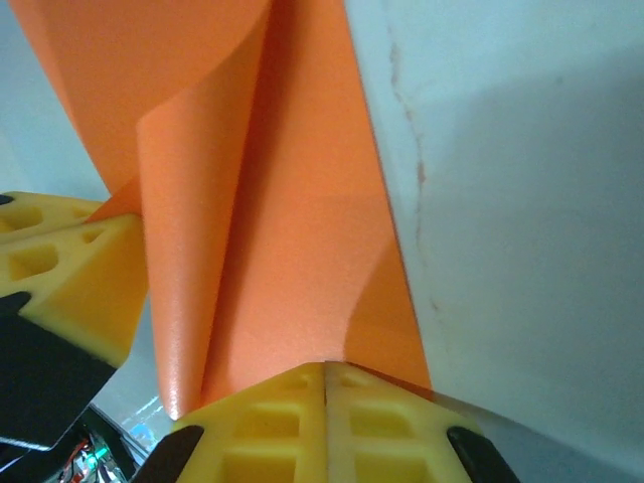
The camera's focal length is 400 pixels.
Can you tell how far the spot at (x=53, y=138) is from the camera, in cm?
14.1 cm

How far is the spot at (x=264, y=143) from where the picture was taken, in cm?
7.4 cm

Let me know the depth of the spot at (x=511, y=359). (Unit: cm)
6.3 cm

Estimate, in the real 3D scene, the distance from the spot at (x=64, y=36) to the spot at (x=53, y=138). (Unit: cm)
4.8 cm

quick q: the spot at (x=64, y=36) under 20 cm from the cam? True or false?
True

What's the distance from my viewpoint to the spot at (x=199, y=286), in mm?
93 mm

